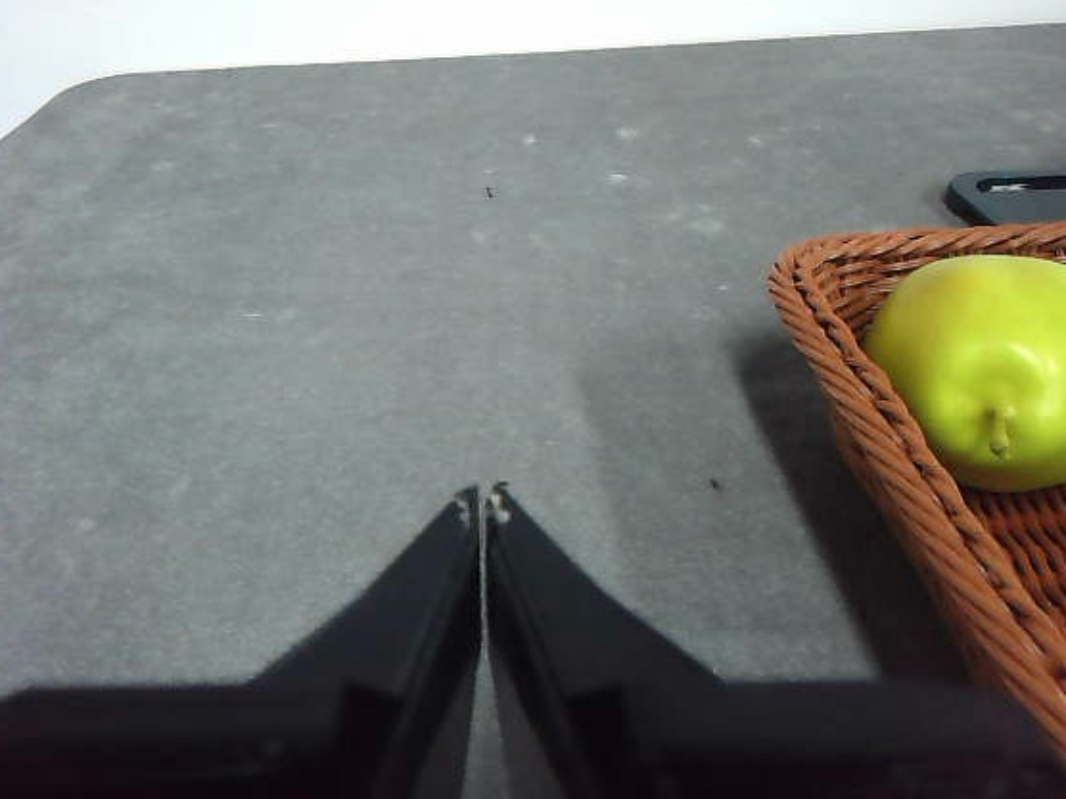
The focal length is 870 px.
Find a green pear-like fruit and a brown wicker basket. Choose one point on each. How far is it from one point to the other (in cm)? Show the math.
Green pear-like fruit: pixel (984, 366), depth ≈ 23.3 cm
Brown wicker basket: pixel (850, 340), depth ≈ 25.4 cm
Gap in the image plane ≈ 2.7 cm
Depth gap = 25.4 − 23.3 = 2.1 cm
Straight-line distance = √(gap in the image plane² + depth gap²) = √(2.7² + 2.1²) = 3.4 cm
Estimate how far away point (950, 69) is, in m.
0.650
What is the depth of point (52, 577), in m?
0.278
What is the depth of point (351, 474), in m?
0.311
